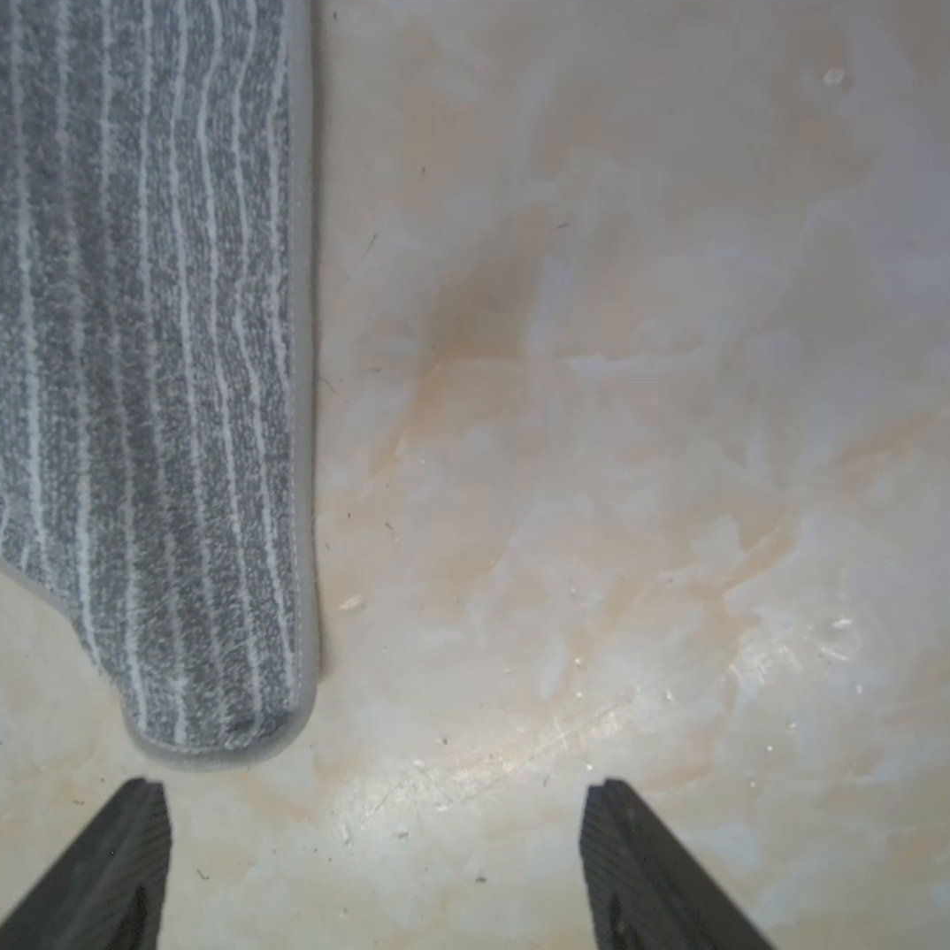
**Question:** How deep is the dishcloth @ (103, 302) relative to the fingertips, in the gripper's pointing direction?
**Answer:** 11.2 centimeters

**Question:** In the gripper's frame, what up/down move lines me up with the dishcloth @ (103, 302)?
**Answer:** 4.5 centimeters up

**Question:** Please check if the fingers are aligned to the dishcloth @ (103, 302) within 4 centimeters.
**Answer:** Nope

